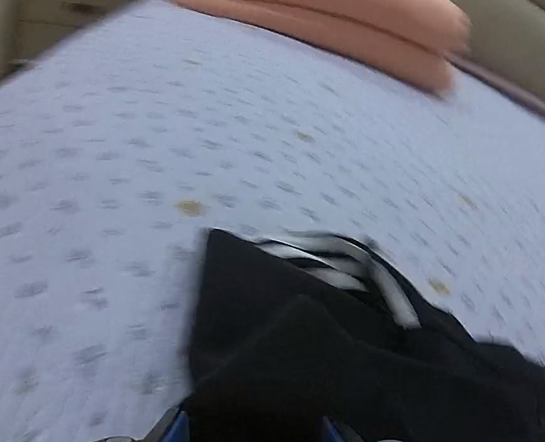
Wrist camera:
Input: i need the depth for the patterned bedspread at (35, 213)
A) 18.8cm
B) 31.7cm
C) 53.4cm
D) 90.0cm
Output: B
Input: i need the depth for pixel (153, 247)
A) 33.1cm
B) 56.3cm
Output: A
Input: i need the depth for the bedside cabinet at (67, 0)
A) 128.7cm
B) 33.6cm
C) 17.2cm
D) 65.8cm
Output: A
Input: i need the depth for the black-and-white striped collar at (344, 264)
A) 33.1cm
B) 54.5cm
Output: A
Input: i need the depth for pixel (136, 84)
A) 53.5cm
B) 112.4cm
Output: A
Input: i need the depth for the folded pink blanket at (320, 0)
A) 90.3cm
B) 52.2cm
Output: A
